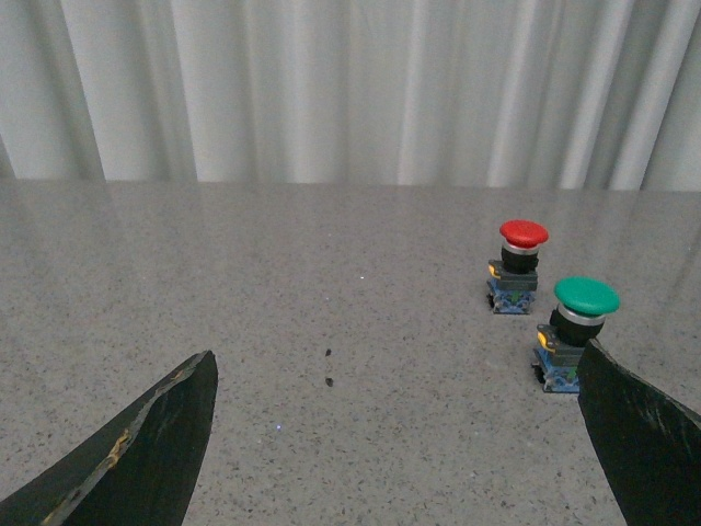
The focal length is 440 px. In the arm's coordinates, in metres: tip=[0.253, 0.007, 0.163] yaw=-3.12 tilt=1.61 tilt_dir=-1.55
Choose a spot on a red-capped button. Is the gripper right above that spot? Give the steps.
Red-capped button: pixel (518, 266)
Where the gripper would land: below the image
Offset right in the image ≈ 0.133 m
Offset up in the image ≈ 0.240 m
Image right, in the arm's axes = (cos(yaw), sin(yaw)) = (cos(-3.12), sin(-3.12)) = (-1.000, -0.022)
Image up, in the arm's axes = (-sin(yaw), cos(yaw)) = (0.022, -1.000)
Move = offset right * image right + offset up * image up = 0.133 * (-1.000, -0.022) + 0.240 * (0.022, -1.000) = (-0.128, -0.243) m
New position = tip + move = (0.253, 0.007) + (-0.128, -0.243) = (0.125, -0.236) m
Length of the move = sqrt((-0.128)^2 + (-0.243)^2) = 0.275 m
Lined up (within 0.02 m)? 0.275 >= 0.02, so no
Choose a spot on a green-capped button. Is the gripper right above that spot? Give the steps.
Green-capped button: pixel (572, 332)
Where the gripper would land: below the image
Offset right in the image ≈ 0.135 m
Offset up in the image ≈ 0.147 m
Image right, in the arm's axes = (cos(yaw), sin(yaw)) = (cos(-3.12), sin(-3.12)) = (-1.000, -0.022)
Image up, in the arm's axes = (-sin(yaw), cos(yaw)) = (0.022, -1.000)
Move = offset right * image right + offset up * image up = 0.135 * (-1.000, -0.022) + 0.147 * (0.022, -1.000) = (-0.132, -0.150) m
New position = tip + move = (0.253, 0.007) + (-0.132, -0.150) = (0.121, -0.143) m
Length of the move = sqrt((-0.132)^2 + (-0.150)^2) = 0.200 m
Lined up (within 0.02 m)? 0.200 >= 0.02, so no
